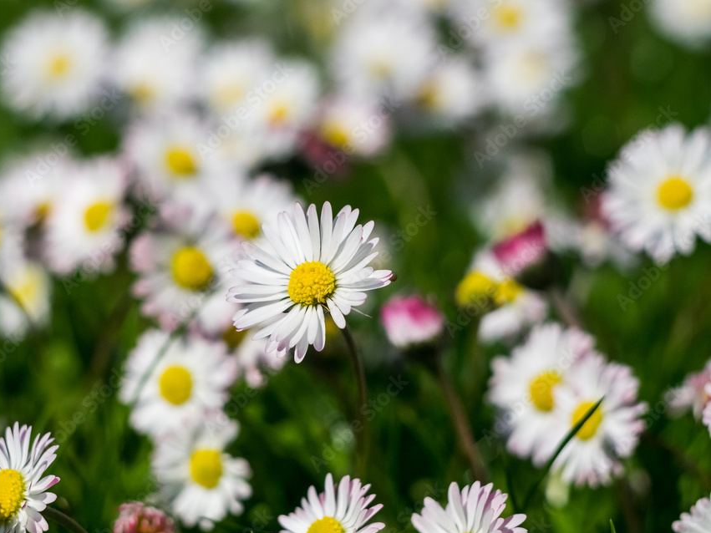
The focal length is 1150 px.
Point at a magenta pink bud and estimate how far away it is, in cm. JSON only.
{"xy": [410, 321], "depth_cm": 18.5}
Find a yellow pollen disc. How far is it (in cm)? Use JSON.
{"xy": [5, 495], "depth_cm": 15.5}
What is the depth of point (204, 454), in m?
0.189
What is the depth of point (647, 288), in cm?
24.4
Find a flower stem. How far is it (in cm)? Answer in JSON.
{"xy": [360, 405], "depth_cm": 17.4}
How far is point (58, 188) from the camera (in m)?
0.243
